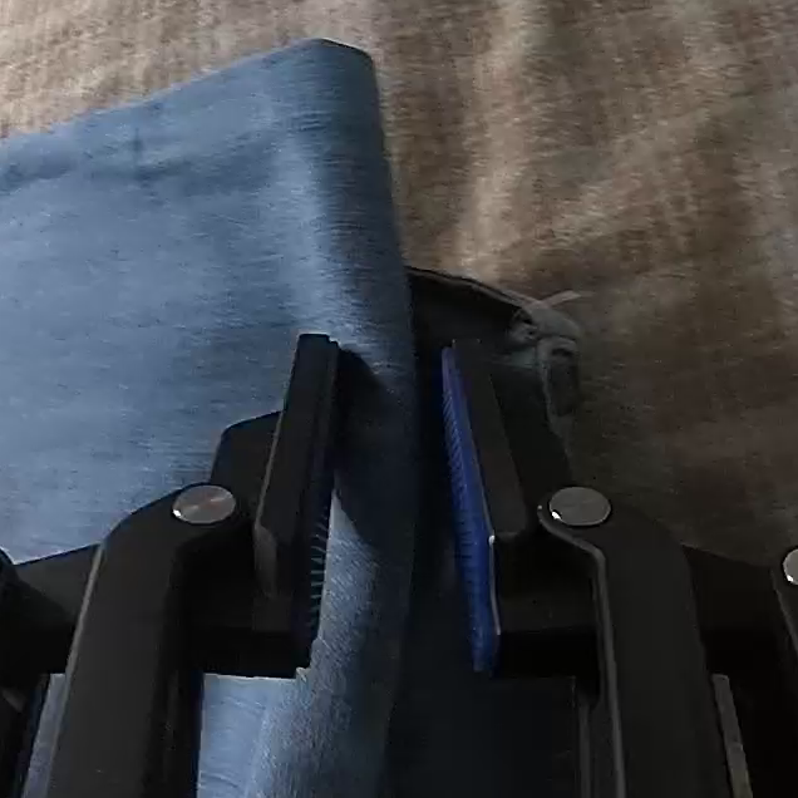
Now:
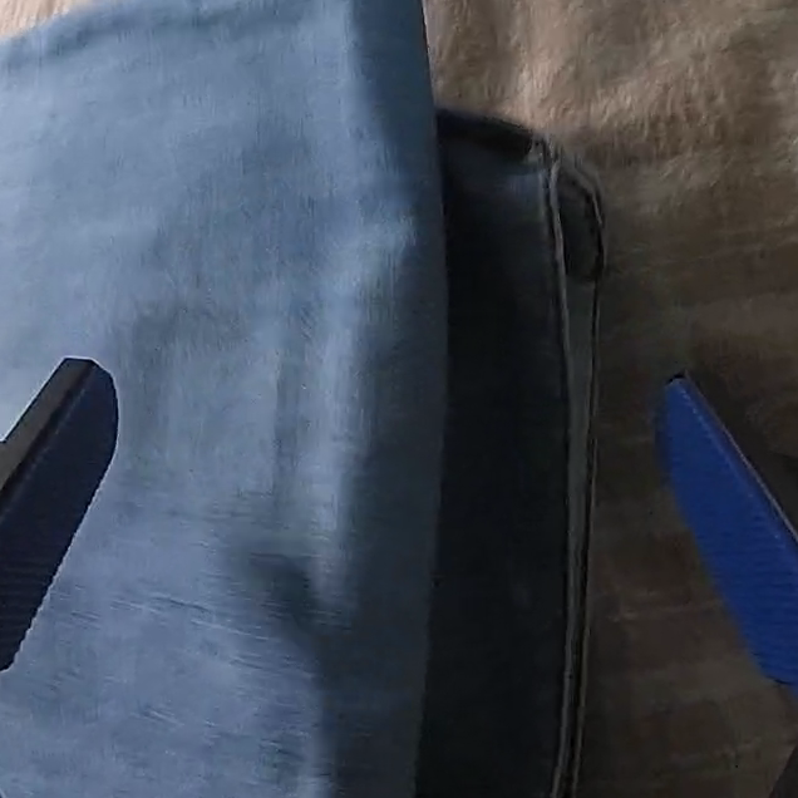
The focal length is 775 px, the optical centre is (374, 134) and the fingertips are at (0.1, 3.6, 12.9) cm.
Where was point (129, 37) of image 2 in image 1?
[63, 183]
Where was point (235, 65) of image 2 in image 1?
[187, 230]
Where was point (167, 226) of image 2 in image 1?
[127, 408]
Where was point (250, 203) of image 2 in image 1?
[214, 388]
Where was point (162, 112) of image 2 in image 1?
[110, 278]
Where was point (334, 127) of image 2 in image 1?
[305, 306]
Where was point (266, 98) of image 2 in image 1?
[229, 270]
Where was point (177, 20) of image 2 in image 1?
[117, 170]
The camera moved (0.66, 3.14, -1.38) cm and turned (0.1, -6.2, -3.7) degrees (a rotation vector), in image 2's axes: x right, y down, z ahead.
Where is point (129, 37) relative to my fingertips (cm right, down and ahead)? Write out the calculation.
Match in image 1: (63, 183)
Lens distortion: large, but it mostly cancels out here
Without the rotation = (63, 183) rotated by (-0.1, 6.2, 3.7) degrees = (154, 166)
Parallax in y = 166 - 37 = 129 px
Pixels from centre = 166 - 134 = 32 px
Depth = (focal length * move down - pixels from centre * move ahead) / parallax = (775 * 3.14 - 32 * (-1.38)) / 129 = (2433.5 - (-44.16)) / 129 = 2477.66 / 129 = 19.2 cm
Right of the camera ~ -6.3 cm
Down from the camera ~ -2.5 cm
From the fingertips = (right, down, depth) - fingertips = (-6.3, -2.5, 19.2) - (0.1, 3.6, 12.9) = (-6.4, -6.1, 6.3) cm
Would closing now pinch that exact spot? no
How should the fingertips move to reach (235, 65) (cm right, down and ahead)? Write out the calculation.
Match in image 1: (187, 230)
Lens distortion: small
Without the rotation = (187, 230) rotated by (-0.1, 6.2, 3.7) degrees = (268, 220)
Parallax in y = 220 - 65 = 155 px
Pixels from centre = 220 - 134 = 86 px
Depth = (focal length * move down - pixels from centre * move ahead) / parallax = (775 * 3.14 - 86 * (-1.38)) / 155 = (2433.5 - (-118.68)) / 155 = 2552.18 / 155 = 16.5 cm
Right of the camera = (x - centre x) * depth / focal length = (235 - 374) * 16.5 / 775 = -3.0 cm
Down from the camera = (y - centre y) * depth / focal length = (65 - 134) * 16.5 / 775 = -1.5 cm
From the fingertips = (right, down, depth) - fingertips = (-3.0, -1.5, 16.5) - (0.1, 3.6, 12.9) = (-3.1, -5.1, 3.6) cm
Would closing now pinch that exact spot? no
